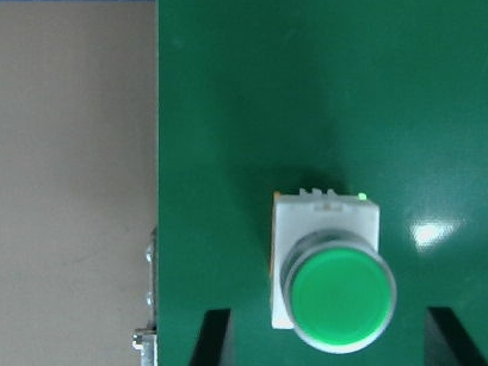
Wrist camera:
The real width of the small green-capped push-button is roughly 31 millimeters.
